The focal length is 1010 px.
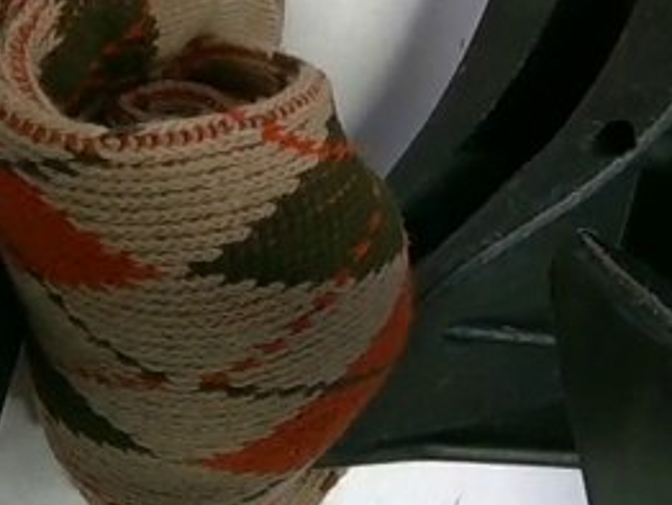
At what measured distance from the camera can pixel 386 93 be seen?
0.23 meters

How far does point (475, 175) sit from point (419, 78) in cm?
5.4

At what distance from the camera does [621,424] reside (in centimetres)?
11.7

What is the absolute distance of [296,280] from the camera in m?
0.13

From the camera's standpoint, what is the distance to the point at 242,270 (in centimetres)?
12.3

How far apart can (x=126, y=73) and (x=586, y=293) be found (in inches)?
2.72

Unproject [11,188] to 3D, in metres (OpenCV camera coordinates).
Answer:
(-0.037, -0.007, 0.114)

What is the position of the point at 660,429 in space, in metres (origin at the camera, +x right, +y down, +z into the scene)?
(0.033, 0.017, 0.104)

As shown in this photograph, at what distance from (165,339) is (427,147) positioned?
89mm

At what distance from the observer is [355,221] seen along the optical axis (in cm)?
13.1

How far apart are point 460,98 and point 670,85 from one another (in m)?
0.04

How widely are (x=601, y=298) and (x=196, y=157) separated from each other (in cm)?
5.2

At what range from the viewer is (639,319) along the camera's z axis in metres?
0.11

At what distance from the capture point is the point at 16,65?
115 millimetres

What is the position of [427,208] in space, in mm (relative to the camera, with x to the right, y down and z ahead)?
(17, -9, 194)

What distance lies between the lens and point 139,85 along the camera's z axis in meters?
0.14

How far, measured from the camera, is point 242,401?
137 millimetres
